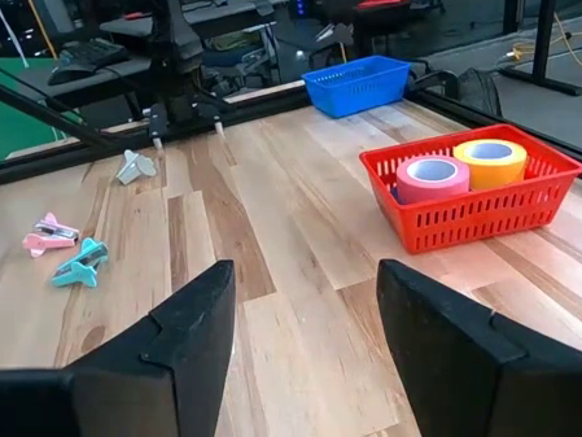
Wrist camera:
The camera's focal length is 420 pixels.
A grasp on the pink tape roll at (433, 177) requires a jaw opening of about 5.8 cm.
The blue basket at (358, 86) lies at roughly 65.9 cm from the camera.
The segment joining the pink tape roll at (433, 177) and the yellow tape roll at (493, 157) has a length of 6.0 cm.
